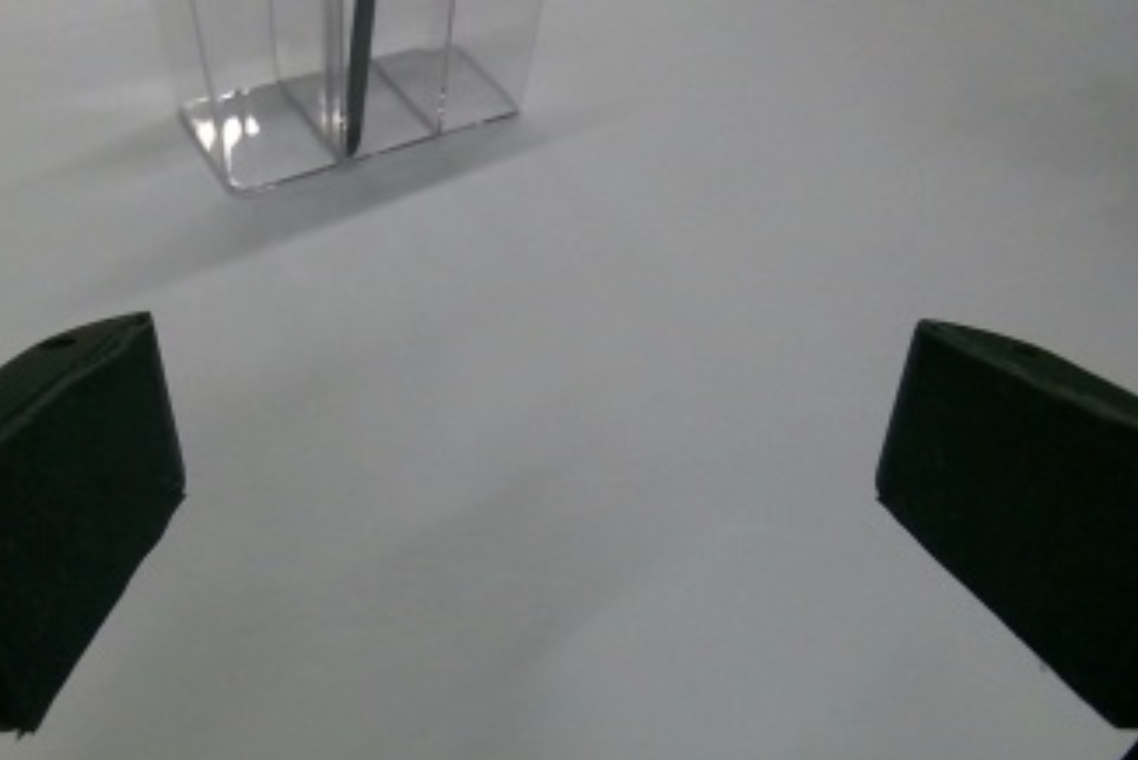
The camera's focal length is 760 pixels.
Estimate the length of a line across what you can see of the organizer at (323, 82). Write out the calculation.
True size ≈ 12.8 cm
Edge pixels: (180, 96), (519, 96)
Size in pixels = 519 − 180 = 339 px
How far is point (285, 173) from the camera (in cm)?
27.3
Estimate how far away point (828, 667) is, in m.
0.20
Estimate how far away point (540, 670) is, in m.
0.19
